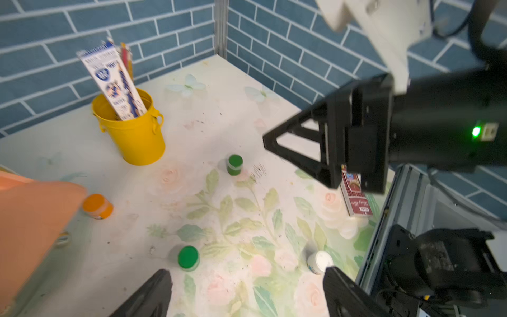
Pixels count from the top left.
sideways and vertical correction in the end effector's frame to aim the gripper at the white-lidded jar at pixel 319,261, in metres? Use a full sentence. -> It's 0.127 m to the right and 0.187 m down in the gripper's frame.
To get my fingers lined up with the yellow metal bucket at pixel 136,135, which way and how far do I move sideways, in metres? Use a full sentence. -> The lateral offset of the yellow metal bucket at pixel 136,135 from the gripper fingertips is 0.204 m to the left.
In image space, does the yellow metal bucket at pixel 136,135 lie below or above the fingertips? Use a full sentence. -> In the image, the yellow metal bucket at pixel 136,135 is above the fingertips.
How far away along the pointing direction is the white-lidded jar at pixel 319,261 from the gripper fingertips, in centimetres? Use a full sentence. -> Moving straight along its axis, the tool tip reaches the level of the white-lidded jar at pixel 319,261 after 14.8 cm.
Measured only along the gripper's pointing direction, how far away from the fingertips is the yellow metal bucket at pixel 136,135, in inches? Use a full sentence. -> Counting only the direction the gripper points, the yellow metal bucket at pixel 136,135 is ahead of the jaw tips by 10.0 in.
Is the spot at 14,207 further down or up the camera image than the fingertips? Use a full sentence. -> The spot at 14,207 is further up in the camera image.
